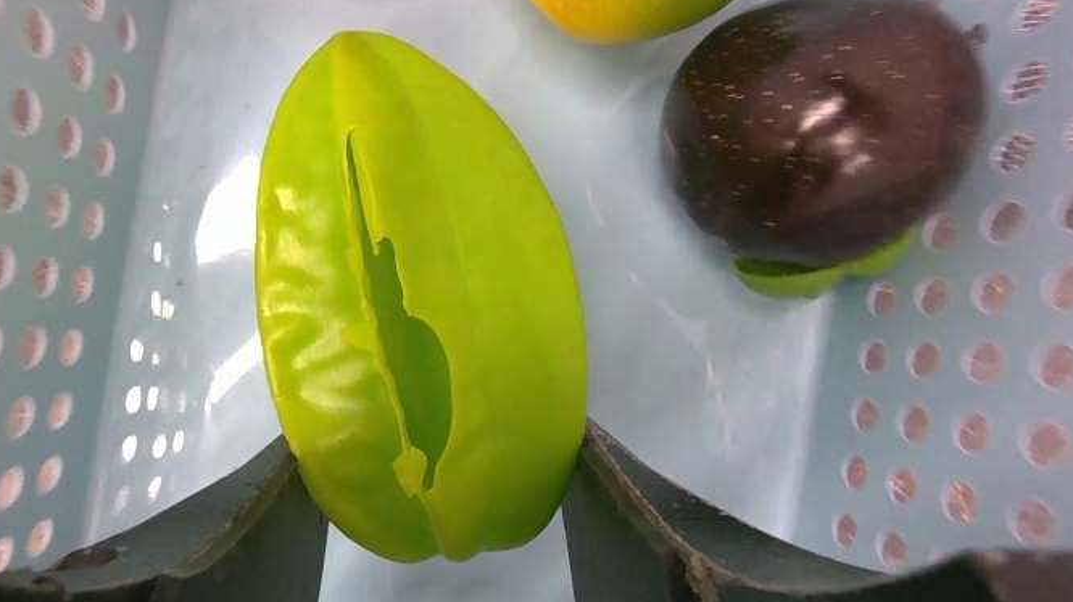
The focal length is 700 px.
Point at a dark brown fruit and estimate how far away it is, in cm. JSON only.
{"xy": [825, 113], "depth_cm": 13.7}
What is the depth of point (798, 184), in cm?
14.1
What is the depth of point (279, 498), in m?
0.101
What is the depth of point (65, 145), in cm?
14.2
